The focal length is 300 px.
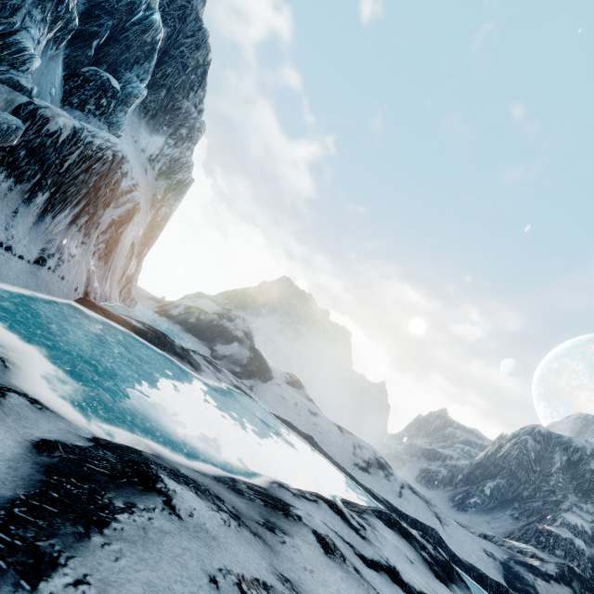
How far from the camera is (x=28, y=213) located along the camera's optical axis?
372 inches

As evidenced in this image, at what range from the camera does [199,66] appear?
2642 centimetres

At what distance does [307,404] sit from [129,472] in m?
32.0

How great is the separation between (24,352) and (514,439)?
6506cm

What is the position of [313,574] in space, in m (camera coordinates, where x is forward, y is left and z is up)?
(4.21, -0.23, -3.93)

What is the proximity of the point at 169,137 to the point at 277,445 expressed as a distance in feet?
79.5

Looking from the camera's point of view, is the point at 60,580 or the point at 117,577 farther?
the point at 117,577

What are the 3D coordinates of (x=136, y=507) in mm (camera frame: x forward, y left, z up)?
(2906, 1567, -2057)

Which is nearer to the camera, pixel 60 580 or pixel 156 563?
pixel 60 580

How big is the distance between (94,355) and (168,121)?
22.3 m

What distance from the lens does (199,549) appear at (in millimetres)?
2830

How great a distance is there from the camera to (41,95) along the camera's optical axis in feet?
32.3

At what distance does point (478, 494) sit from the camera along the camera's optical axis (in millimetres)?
43344

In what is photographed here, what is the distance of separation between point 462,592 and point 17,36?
23340 millimetres

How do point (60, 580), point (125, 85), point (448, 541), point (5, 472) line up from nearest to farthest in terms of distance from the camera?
point (60, 580) → point (5, 472) → point (125, 85) → point (448, 541)

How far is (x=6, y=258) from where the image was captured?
28.5 ft

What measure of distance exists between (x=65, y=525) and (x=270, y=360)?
234 ft

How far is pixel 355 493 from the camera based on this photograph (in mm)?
19531

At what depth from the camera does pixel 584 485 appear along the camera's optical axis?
4078cm

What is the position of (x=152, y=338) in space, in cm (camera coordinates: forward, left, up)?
(1611, 783, -224)

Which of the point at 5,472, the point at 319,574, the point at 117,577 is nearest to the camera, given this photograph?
the point at 117,577

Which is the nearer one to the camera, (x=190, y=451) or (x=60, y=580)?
(x=60, y=580)

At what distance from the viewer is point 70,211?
35.7ft
